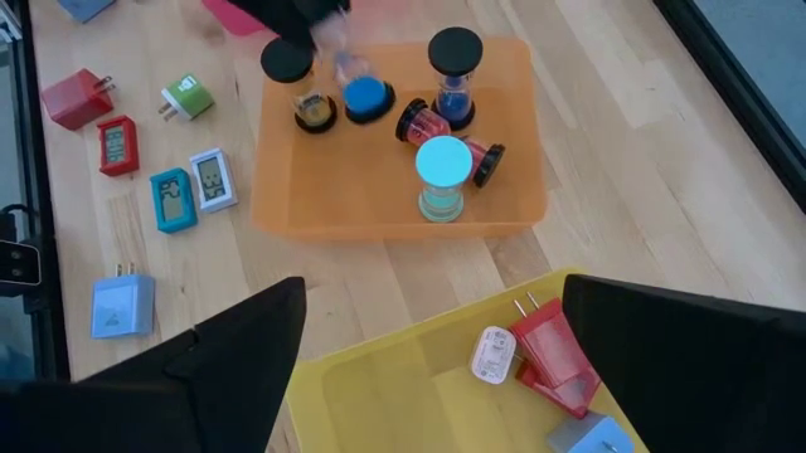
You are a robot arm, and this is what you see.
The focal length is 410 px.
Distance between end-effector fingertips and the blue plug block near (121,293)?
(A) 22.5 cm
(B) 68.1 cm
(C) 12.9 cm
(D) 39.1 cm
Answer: (D) 39.1 cm
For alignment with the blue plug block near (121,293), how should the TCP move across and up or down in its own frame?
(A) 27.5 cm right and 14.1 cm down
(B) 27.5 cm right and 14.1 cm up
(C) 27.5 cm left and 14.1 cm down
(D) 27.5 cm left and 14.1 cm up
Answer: (C) 27.5 cm left and 14.1 cm down
